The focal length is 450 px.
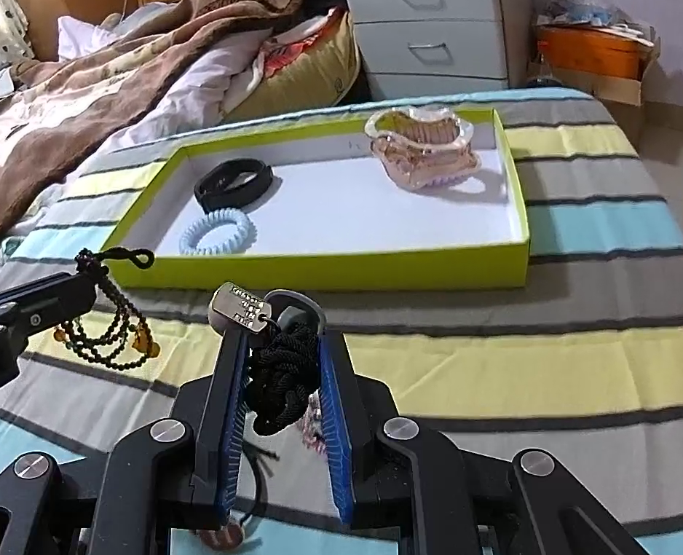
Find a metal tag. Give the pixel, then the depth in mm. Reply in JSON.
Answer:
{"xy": [241, 306], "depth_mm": 120}

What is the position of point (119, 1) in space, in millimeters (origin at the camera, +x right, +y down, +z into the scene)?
(-1095, -1398, 1751)

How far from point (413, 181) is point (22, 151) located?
0.83 meters

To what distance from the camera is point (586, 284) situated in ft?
0.73

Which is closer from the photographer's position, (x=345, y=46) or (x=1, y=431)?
(x=1, y=431)

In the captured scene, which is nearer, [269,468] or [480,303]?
[269,468]

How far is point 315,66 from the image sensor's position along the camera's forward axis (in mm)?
981

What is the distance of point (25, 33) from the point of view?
1892mm

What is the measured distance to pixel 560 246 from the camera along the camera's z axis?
9.68 inches

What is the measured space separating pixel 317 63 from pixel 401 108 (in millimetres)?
781

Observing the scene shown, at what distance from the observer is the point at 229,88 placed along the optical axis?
0.86m

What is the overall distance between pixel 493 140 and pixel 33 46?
9.424 ft

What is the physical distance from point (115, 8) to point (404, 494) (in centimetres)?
245.0

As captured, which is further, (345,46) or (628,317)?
(345,46)

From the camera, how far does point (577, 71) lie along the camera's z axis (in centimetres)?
96.8

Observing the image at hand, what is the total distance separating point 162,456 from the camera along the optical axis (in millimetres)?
68

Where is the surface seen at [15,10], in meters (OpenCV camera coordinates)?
(-1.887, -1.556, 1.765)

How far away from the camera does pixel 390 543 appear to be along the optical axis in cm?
15.8
